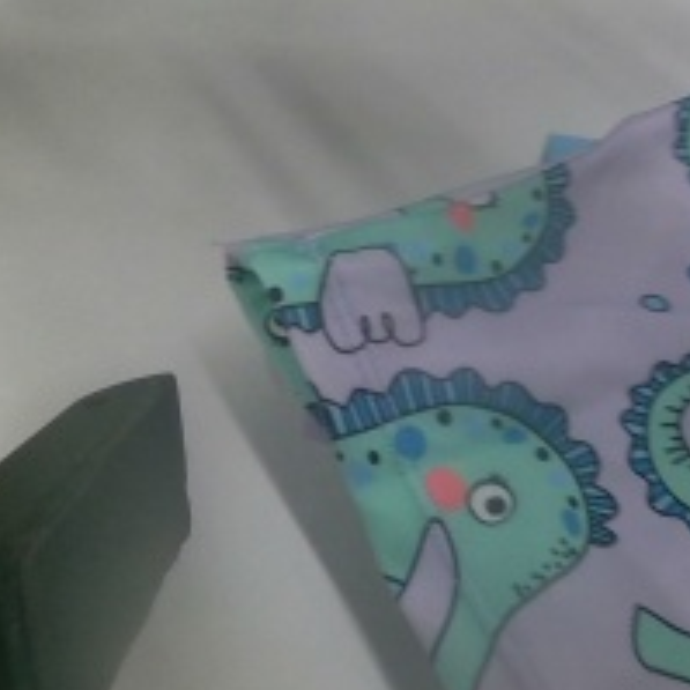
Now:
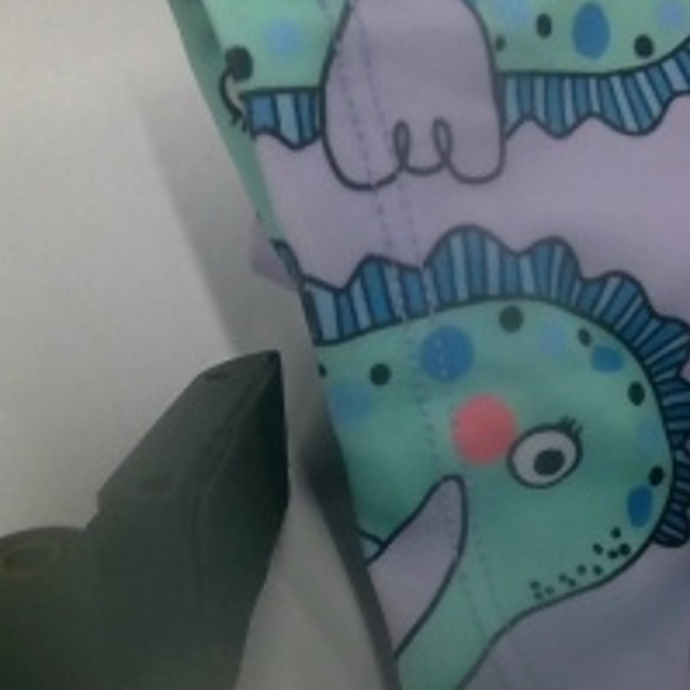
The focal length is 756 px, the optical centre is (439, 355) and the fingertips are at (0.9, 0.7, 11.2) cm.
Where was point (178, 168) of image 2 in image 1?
[233, 395]
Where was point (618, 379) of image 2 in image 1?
[525, 446]
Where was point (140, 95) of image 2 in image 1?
[198, 346]
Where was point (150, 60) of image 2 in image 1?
[203, 326]
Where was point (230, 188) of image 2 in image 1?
[271, 395]
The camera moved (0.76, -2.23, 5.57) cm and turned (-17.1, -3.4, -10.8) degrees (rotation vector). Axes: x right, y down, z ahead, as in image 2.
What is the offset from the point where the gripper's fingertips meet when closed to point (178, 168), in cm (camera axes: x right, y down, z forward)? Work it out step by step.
In image 1: (233, 395)
Lens distortion: small
Without the rotation = (233, 395) rotated by (17.1, 3.4, 10.8) degrees = (292, 131)
Shift in x = 292 - 178 = 114 px
Pixels from centre = 292 - 439 = -147 px
Depth = (focal length · move right - pixels from centre · move ahead) / shift = (756 · 0.76 - (-147) · 5.57) / 114 = (574.56 - (-818.79)) / 114 = 1393.35 / 114 = 12.2 cm
Right of the camera = (x - centre x) · depth / focal length = (178 - 439) · 12.2 / 756 = -4.2 cm
Down from the camera = (y - centre y) · depth / focal length = (168 - 355) · 12.2 / 756 = -3.0 cm
From the fingertips = (right, down, depth) - fingertips = (-4.2, -3.0, 12.2) - (0.9, 0.7, 11.2) = (-5.1, -3.7, 1.0) cm
If I closed now, would that point be between the fingertips? no
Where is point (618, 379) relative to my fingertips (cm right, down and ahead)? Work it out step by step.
In image 1: (525, 446)
Lens distortion: small
Without the rotation = (525, 446) rotated by (17.1, 3.4, 10.8) degrees = (574, 239)
Shift in y = 239 - 379 = -140 px
Pixels from centre = 239 - 355 = -116 px
Depth = (focal length · move down - pixels from centre · move ahead) / shift = (756 · (-2.23) - (-116) · 5.57) / (-140) = (-1685.88 - (-646.12)) / (-140) = -1039.76 / (-140) = 7.4 cm
Right of the camera = (x - centre x) · depth / focal length = (618 - 439) · 7.4 / 756 = 1.8 cm
Down from the camera = (y - centre y) · depth / focal length = (379 - 355) · 7.4 / 756 = 0.2 cm
From the fingertips = (right, down, depth) - fingertips = (1.8, 0.2, 7.4) - (0.9, 0.7, 11.2) = (0.9, -0.5, -3.8) cm
If I closed now, would that point be between the fingertips? maybe
